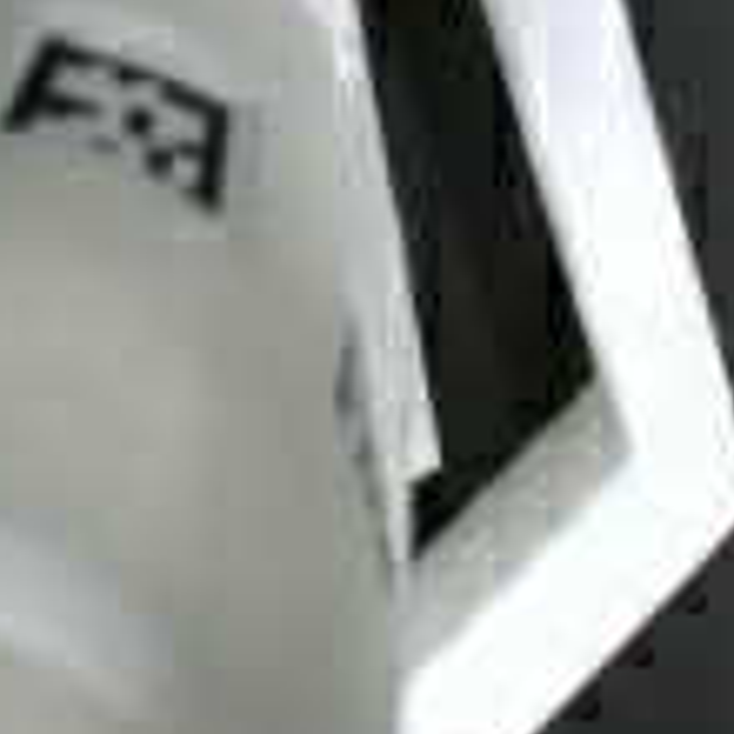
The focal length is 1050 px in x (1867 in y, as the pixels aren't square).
i need the depth for the point at x=563, y=597
Answer in metres.
Answer: The depth is 0.21 metres.
Report the point-to-point distance between the point at x=363, y=63 and the point at x=630, y=563. Answer in metres.
Answer: Approximately 0.08 metres.
How far does the point at x=570, y=637 sit from the point at x=510, y=250? Answer in metres.
Answer: roughly 0.05 metres
What's the camera depth reading for the point at x=570, y=637? Answer in metres.
Answer: Estimated at 0.21 metres.
Work out how far the point at x=697, y=116 is from the point at x=577, y=417. Answer in metres.
Answer: They're about 0.04 metres apart.
From where this photo was taken, how far away is the point at x=697, y=116? Answer in metres.
Answer: It's roughly 0.22 metres from the lens.
In this image, is the point at x=630, y=563 over 0.4 metres away from the camera? (Y/N)
Answer: N
